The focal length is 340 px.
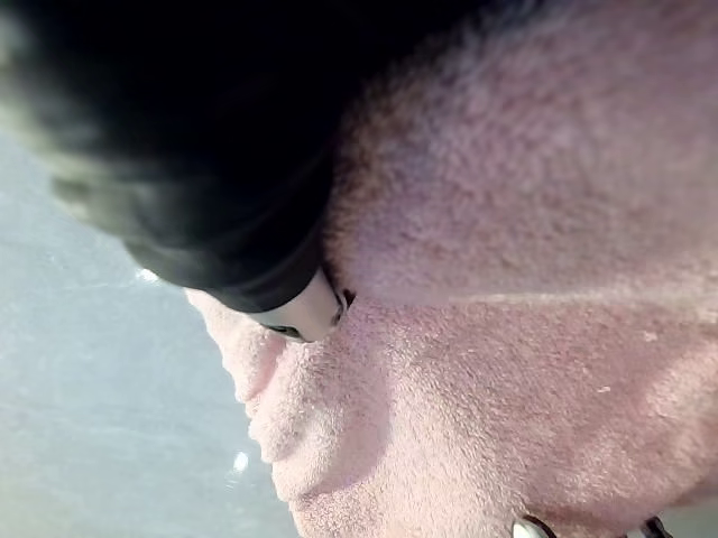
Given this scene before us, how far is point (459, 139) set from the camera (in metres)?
0.087

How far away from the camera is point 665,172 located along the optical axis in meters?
0.088

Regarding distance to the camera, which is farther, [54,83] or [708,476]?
[708,476]

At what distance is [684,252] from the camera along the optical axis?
102mm

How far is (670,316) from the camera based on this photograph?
12.6 centimetres

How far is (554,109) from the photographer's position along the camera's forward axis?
0.256ft

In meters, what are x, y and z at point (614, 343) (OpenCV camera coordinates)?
(0.099, 0.023, 0.126)

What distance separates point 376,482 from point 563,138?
5.96 inches

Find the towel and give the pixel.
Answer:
(505,371)

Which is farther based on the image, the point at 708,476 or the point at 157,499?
the point at 157,499

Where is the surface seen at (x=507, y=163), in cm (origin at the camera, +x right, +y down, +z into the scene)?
(4.1, -3.1, 8.9)

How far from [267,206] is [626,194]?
0.315 feet

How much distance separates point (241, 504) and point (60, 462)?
16.6 cm

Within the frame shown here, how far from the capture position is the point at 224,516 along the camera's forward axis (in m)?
0.298

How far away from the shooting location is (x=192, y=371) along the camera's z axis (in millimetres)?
281

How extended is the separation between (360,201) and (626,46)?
6.9 cm

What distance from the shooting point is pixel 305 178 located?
0.268 ft

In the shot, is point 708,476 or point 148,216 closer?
point 148,216
